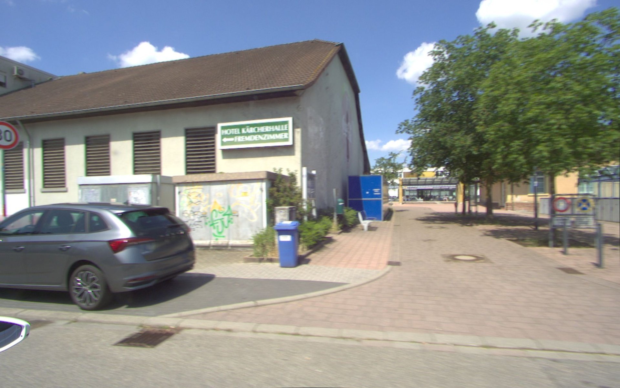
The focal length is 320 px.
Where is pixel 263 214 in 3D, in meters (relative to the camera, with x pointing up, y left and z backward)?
(-0.38, 1.32, -8.87)

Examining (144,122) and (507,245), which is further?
(144,122)

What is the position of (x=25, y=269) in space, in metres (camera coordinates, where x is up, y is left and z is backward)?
(-0.98, 4.19, -4.67)

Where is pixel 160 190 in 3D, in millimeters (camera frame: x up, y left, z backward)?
(294, 4781, -10078)

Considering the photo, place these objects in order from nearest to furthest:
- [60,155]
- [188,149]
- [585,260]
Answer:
[585,260]
[188,149]
[60,155]

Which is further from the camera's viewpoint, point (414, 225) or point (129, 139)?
point (414, 225)

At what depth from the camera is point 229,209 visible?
914cm

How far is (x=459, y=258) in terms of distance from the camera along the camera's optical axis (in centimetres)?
772

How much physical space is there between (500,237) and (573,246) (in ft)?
7.63

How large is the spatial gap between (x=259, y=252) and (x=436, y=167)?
13796 millimetres

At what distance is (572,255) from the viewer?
7889 mm

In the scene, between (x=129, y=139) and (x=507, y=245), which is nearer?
(x=507, y=245)

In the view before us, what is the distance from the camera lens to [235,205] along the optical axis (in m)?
9.06

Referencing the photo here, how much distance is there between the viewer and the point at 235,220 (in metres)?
9.06

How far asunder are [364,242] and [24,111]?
17664mm

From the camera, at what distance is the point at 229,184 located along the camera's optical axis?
9.14 m

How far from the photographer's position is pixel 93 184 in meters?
10.4

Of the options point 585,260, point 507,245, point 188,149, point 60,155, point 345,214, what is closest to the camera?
point 585,260

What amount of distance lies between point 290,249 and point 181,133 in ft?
25.8

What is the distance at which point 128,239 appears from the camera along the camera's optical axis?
4.42m

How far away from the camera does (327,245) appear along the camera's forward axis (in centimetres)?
946

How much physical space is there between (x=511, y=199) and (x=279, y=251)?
31.6 m

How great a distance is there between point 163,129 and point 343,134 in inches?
405
